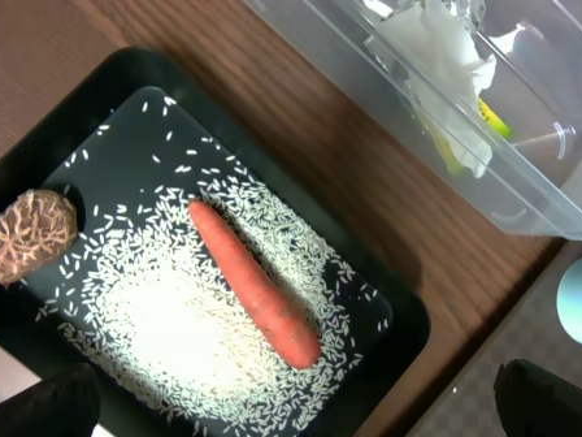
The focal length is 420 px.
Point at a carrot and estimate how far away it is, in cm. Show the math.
Pixel: (277, 316)
Edges: (192, 201), (312, 363)
Size in the image = sqrt((312 - 192)^2 + (363 - 201)^2) = 202 px
Real size: about 13.5 cm
Depth = focal length * real size / size in the image = 420 * 13.5 / 202 = 28.1 cm
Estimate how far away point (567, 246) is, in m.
0.35
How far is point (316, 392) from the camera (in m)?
0.31
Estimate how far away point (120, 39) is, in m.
0.29
